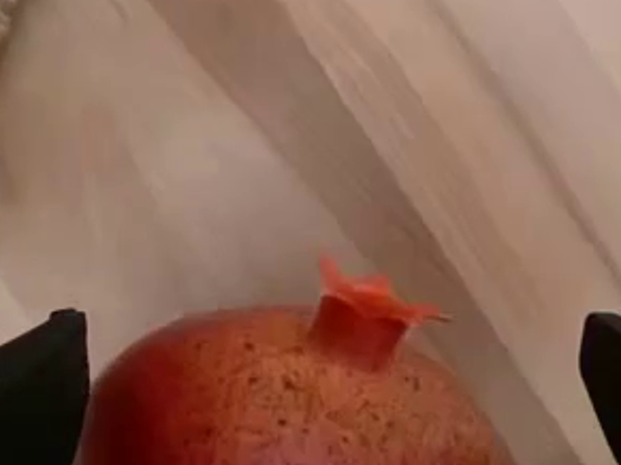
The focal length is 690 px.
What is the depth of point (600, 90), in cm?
14.0
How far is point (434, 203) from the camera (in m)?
0.148
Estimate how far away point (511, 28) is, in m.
0.141
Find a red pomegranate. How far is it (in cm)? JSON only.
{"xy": [308, 459], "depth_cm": 8.8}
